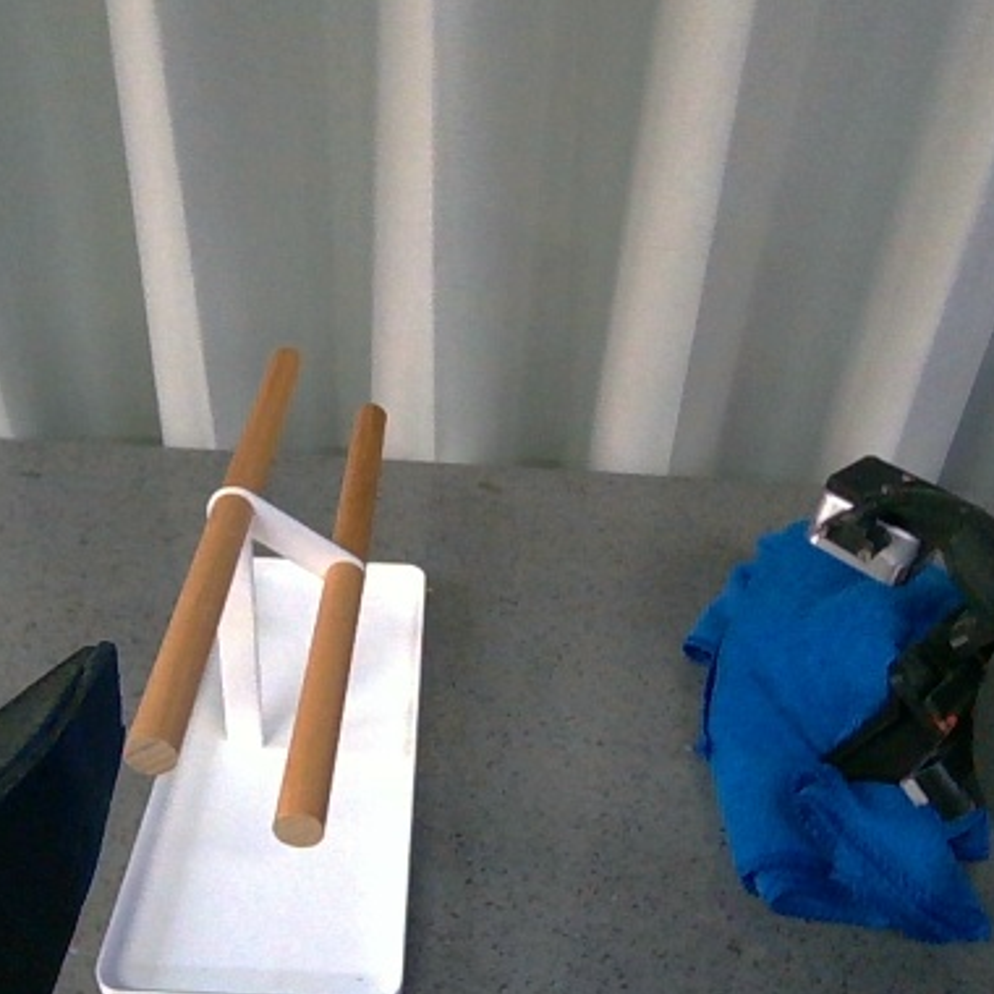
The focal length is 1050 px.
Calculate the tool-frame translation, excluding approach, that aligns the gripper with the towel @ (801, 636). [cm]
right 14.2 centimeters, down 21.0 centimeters
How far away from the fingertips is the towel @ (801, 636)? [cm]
36.7 centimeters
